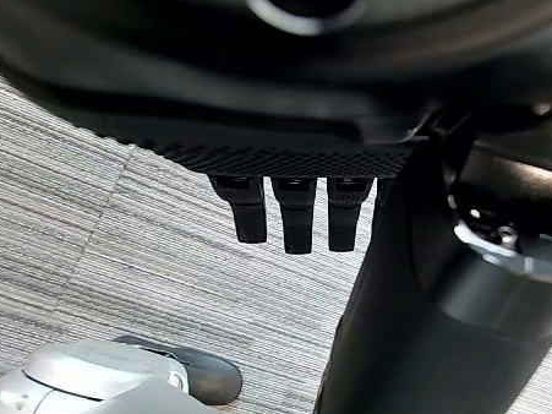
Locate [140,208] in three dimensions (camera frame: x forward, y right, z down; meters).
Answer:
(0.569, -0.190, 0.005)

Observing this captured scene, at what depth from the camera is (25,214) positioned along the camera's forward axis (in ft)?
1.803

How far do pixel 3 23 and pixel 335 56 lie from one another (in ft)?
0.135

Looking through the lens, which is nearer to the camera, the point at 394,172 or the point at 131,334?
the point at 394,172

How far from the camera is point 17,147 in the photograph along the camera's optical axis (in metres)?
0.567

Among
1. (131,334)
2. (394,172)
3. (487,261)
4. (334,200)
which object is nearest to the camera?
(487,261)

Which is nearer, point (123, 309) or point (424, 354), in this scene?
point (424, 354)

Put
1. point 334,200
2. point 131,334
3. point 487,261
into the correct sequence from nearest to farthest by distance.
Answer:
point 487,261
point 334,200
point 131,334

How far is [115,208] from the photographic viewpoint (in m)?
0.565

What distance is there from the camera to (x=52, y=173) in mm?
565

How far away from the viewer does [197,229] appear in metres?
0.574

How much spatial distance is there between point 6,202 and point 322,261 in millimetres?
437

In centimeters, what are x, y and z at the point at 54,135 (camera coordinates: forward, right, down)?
(57.6, -29.8, -9.4)

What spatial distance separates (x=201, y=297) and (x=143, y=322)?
8.2 cm

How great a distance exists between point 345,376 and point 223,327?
1.686 feet

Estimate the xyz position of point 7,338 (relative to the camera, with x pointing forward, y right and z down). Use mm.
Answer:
(517, -340, 171)

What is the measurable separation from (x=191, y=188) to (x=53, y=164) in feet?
0.586

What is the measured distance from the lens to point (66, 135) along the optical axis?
22.72 inches

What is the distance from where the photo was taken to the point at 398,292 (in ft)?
0.189

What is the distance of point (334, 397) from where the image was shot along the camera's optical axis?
0.070 metres

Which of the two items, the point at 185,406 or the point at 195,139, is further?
the point at 185,406

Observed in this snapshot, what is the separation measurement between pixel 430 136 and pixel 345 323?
0.038m

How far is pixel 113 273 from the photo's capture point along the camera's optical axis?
1.792 ft
